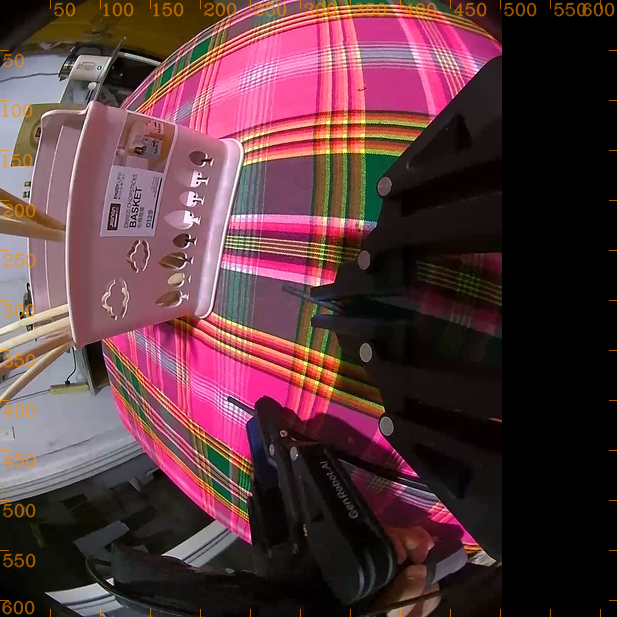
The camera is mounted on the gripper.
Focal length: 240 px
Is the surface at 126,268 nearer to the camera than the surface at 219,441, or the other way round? The surface at 126,268
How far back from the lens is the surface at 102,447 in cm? 77.3 centimeters
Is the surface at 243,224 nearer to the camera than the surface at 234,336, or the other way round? The surface at 243,224
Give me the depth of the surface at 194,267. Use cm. 16.2 centimeters
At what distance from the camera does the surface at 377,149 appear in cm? 9.0 centimeters
